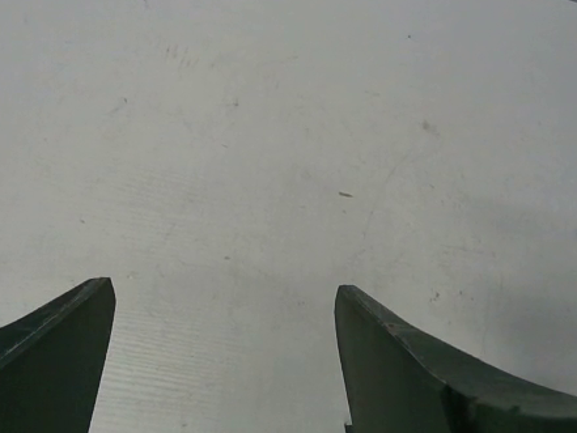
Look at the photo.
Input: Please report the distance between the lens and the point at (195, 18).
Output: 0.479m
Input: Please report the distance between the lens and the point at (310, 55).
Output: 0.506m
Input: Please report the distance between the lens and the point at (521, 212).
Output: 0.506m
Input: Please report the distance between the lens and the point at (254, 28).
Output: 0.497m
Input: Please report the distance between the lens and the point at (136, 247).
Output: 0.368m
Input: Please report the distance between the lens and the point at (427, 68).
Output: 0.550m
